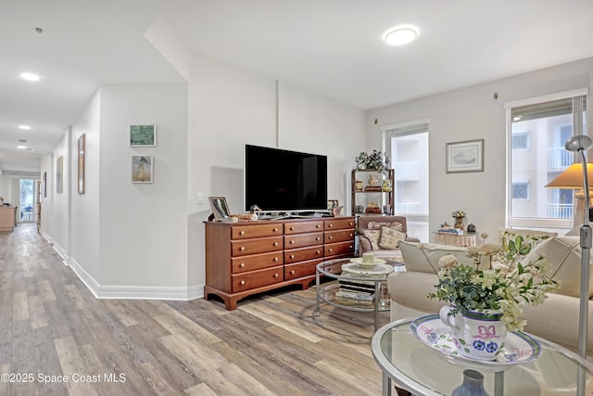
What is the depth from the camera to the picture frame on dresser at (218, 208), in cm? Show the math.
Edge pixels: (217, 196), (223, 220)
True size across the view ≈ 26.5 cm
Size in the image = √((223 − 217)² + (220 − 196)²) = 25 px
Focal length ≈ 310 px
Distance from the camera = focal length × true size / size in the image = 310 × 26.5 / 25 = 328.6 cm
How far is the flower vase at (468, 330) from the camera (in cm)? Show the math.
Edge pixels: (443, 323), (505, 324)
True size across the view ≈ 21.1 cm
Size in the image = √((505 − 443)² + (324 − 323)²) = 62 px
Distance from the camera = focal length × true size / size in the image = 310 × 21.1 / 62 = 105.5 cm
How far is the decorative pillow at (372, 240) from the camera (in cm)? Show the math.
Edge pixels: (372, 229), (372, 250)
True size across the view ≈ 28.3 cm
Size in the image = 250 − 229 = 21 px
Distance from the camera = focal length × true size / size in the image = 310 × 28.3 / 21 = 417.8 cm
